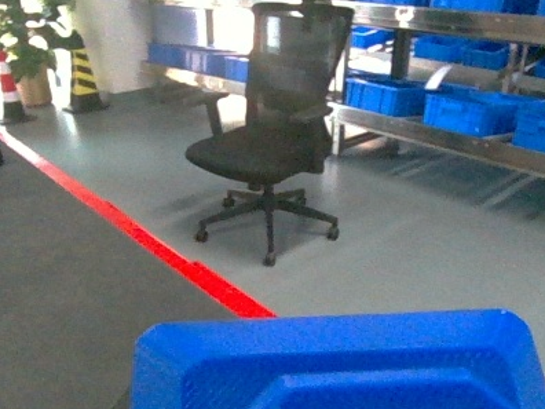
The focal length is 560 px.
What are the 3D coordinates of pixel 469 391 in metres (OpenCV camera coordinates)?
(0.022, 0.021, 0.061)

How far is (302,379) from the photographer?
62 millimetres

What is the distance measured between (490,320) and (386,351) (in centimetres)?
1.5

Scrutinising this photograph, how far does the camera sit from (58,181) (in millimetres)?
1049

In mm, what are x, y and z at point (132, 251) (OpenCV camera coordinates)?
(-203, 69, 804)

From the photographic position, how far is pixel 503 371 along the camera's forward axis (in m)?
0.065

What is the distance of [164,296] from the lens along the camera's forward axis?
27.30 inches

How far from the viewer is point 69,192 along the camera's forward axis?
3.282 feet

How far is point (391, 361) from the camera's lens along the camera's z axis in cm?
6.6

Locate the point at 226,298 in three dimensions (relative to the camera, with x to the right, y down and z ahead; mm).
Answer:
(-58, 119, 692)

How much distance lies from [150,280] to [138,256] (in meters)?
0.069

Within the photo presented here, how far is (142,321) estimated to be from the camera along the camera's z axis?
0.642 metres

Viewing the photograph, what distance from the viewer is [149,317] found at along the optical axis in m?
0.652

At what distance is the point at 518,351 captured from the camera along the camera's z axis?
0.218ft
